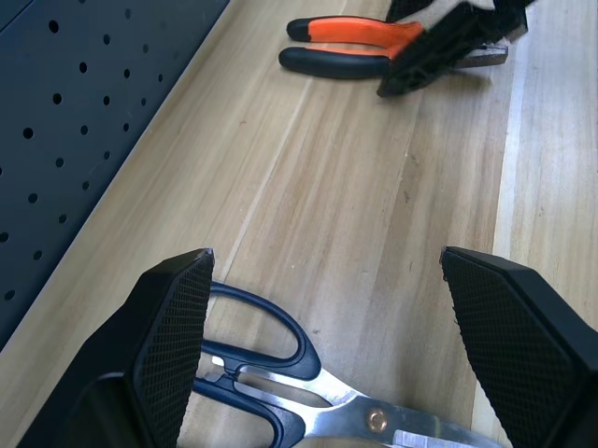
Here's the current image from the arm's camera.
[request] Of the two, the spot at column 231, row 150 and the spot at column 291, row 336, which one is farther back?
[reply] The spot at column 231, row 150
[request] In terms of depth, which comes first from the camera: the spot at column 0, row 260 or the spot at column 163, row 383?
[reply] The spot at column 163, row 383
[request] Distance of the spot at column 250, row 287 from the lens?
[reply] 206mm
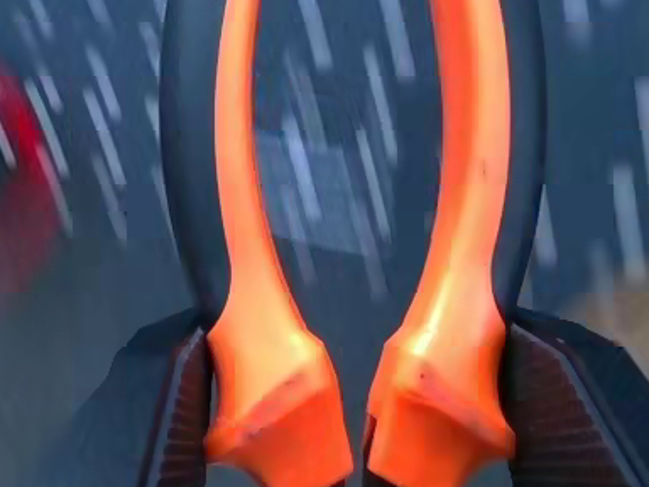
[request] Distance of the spot at column 436, row 418 from the lens?
[reply] 82mm
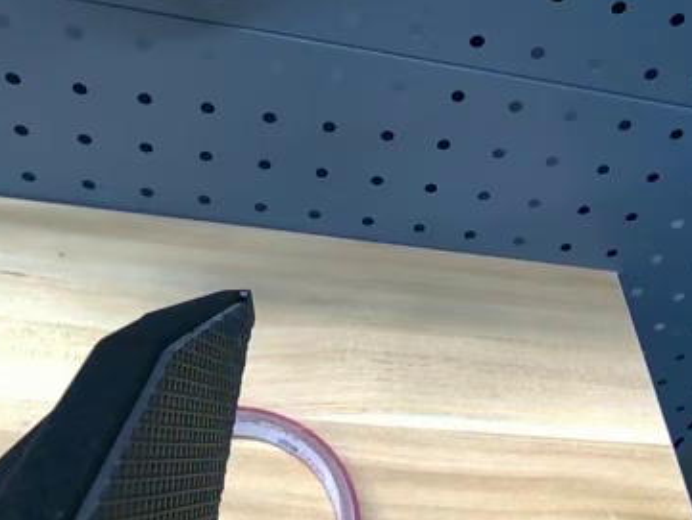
[request] Distance of the spot at column 309, row 179 from the lens?
[reply] 339mm
